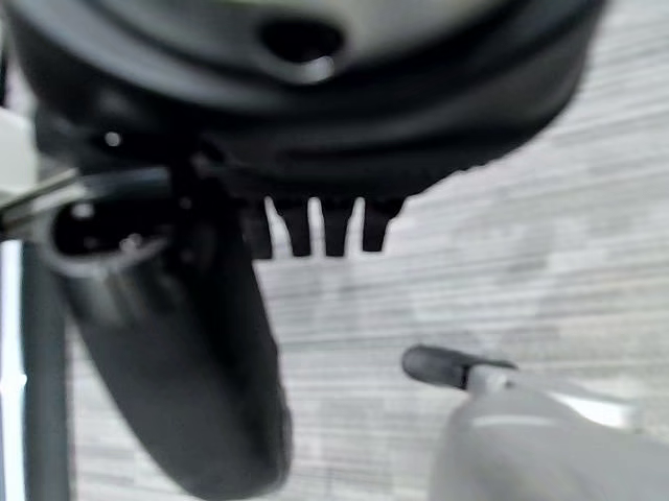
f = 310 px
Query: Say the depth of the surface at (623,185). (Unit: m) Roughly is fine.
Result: It's roughly 0.48 meters from the lens.
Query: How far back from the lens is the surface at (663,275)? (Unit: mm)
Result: About 456 millimeters.
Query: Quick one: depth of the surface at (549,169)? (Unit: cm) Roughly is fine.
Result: 52 centimeters, roughly.
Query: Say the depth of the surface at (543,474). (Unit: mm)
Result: Roughly 94 millimeters from the viewpoint.
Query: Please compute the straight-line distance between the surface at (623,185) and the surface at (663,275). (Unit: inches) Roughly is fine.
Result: Just about 6 inches.
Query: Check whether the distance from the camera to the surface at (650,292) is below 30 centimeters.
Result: no
